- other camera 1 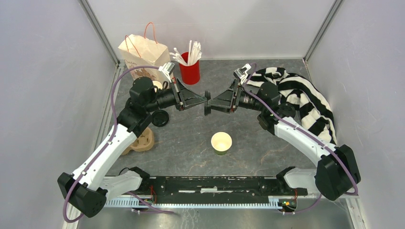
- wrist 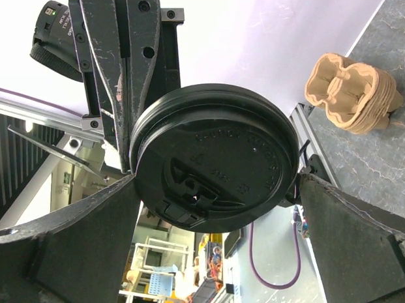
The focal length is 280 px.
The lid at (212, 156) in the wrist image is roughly 8.2 cm across.
